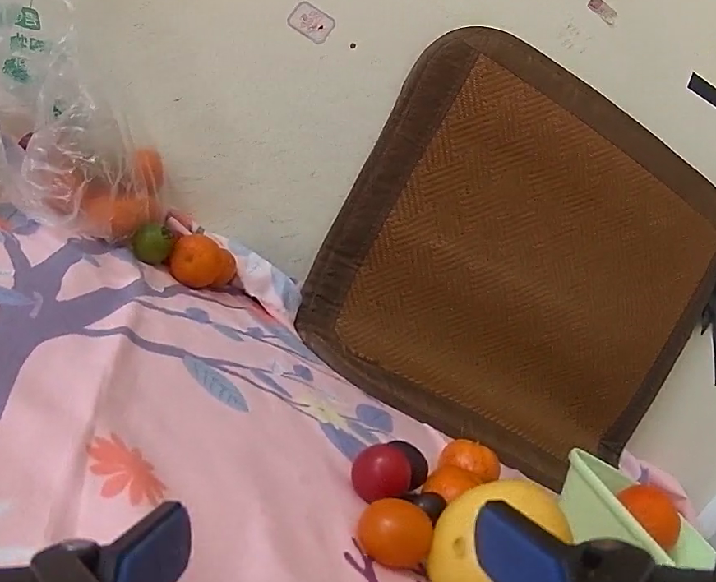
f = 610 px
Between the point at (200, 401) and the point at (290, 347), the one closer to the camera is the point at (200, 401).
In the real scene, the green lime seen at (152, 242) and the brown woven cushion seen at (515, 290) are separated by 31.6 cm, point to point.
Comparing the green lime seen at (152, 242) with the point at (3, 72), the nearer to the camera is the point at (3, 72).
